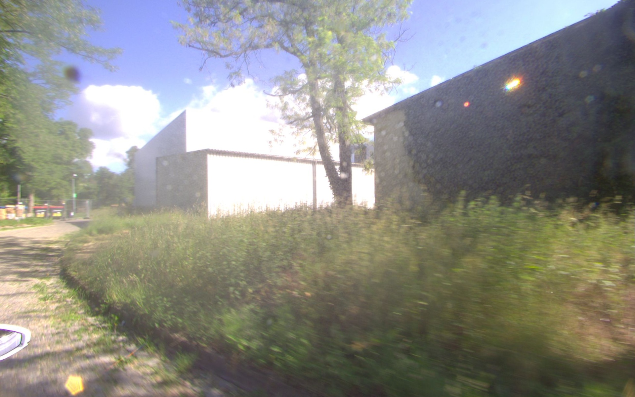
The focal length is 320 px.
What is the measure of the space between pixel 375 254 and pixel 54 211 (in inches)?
1703

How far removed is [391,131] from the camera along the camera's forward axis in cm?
1218

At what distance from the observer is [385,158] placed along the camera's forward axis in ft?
40.8

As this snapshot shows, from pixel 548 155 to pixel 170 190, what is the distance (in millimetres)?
25352

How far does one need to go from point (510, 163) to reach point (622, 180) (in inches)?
89.5

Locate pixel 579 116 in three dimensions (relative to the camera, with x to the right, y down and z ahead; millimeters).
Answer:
(6027, -1935, 7469)

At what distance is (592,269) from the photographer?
3.42 m

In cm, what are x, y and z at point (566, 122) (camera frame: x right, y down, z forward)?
(572, -182, 748)

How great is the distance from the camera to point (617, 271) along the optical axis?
312 centimetres

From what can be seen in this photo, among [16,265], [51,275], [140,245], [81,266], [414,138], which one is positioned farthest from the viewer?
[414,138]

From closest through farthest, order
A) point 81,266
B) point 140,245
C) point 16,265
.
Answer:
point 140,245 → point 81,266 → point 16,265

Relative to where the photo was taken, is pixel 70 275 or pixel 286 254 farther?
pixel 70 275

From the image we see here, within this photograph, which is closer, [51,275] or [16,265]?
[51,275]

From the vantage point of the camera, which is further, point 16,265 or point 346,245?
point 16,265

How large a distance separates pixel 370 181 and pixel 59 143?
75.5 feet

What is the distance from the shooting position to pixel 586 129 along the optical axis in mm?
7350

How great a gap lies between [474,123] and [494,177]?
5.04ft

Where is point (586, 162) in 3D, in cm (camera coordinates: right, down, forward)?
(615, -93, 743)

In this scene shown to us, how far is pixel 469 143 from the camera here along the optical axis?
944 centimetres

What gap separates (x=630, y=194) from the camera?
6.91 metres

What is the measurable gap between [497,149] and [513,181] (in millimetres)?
958

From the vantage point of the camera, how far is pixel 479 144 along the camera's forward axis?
9.49m

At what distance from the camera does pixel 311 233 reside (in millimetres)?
4517
